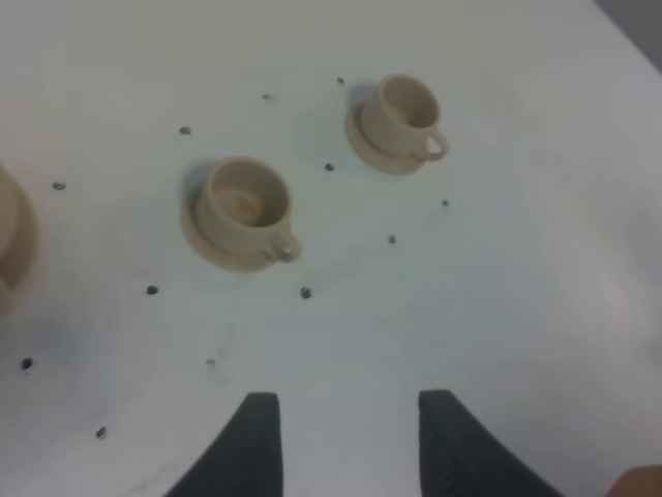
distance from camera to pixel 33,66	42.2cm
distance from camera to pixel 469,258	48.0cm
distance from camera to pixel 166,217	39.7cm
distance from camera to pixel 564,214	53.7cm
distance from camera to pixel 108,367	34.7cm
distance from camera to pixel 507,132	55.7cm
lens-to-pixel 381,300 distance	42.4cm
